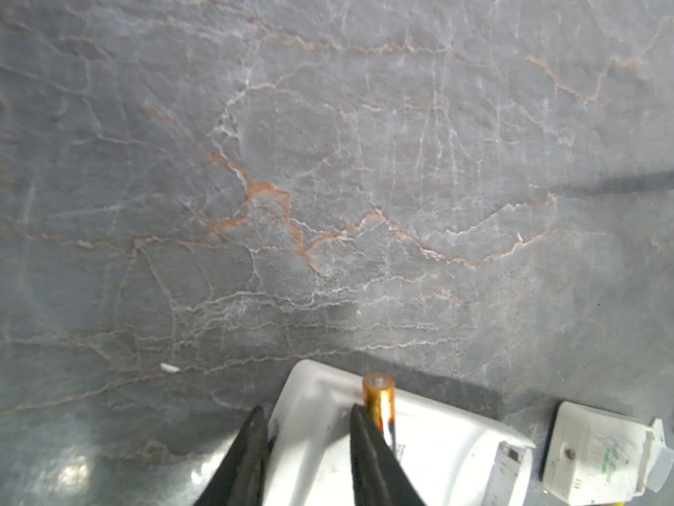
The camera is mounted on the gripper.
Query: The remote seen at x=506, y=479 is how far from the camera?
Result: It's roughly 14.5 cm from the lens.
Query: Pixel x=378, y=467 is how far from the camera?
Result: It's roughly 6.7 cm from the lens.
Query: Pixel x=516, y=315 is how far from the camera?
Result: It's roughly 17.5 cm from the lens.
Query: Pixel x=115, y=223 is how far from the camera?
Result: It's roughly 7.5 cm from the lens.
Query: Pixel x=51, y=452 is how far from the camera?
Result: It's roughly 6.9 cm from the lens.
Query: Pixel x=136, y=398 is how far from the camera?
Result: It's roughly 7.9 cm from the lens.
